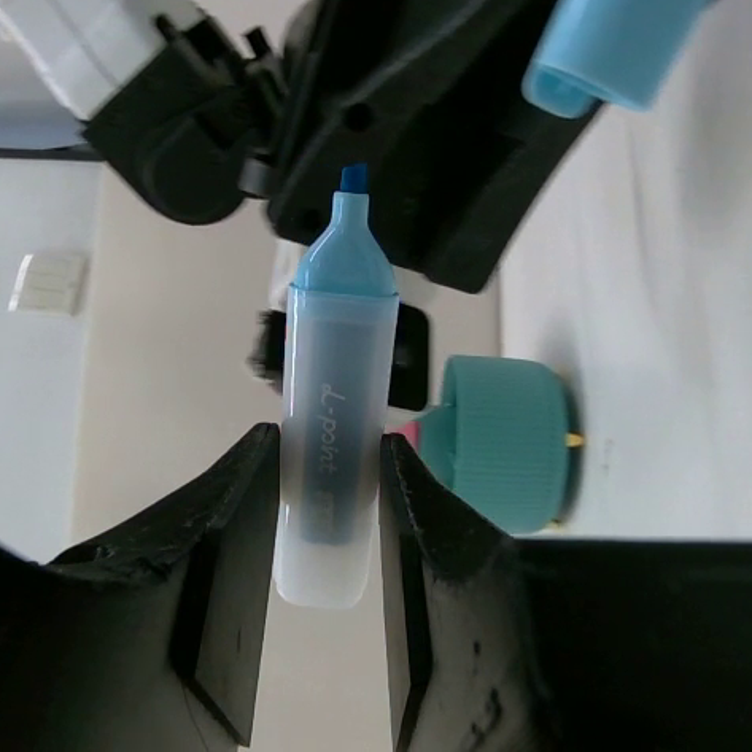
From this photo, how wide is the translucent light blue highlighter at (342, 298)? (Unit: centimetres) Around 2.3 centimetres across.
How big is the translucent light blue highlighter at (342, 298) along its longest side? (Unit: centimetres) About 10.4 centimetres.
